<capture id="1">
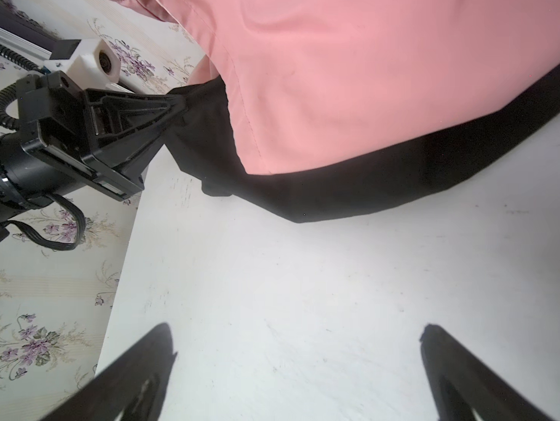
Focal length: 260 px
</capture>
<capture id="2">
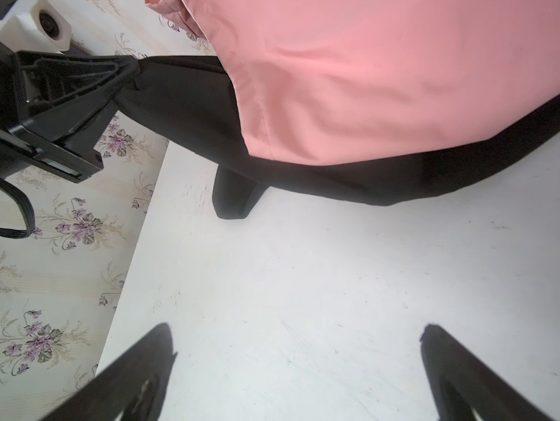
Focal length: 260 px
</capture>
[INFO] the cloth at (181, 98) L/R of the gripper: Left
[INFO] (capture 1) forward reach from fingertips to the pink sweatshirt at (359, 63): 11.6 cm
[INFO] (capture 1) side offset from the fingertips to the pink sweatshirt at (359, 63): Right: 4.3 cm
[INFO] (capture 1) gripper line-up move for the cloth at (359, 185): Right: 4.7 cm, then up: 1.0 cm
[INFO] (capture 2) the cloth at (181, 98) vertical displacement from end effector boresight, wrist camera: Up: 5.8 cm
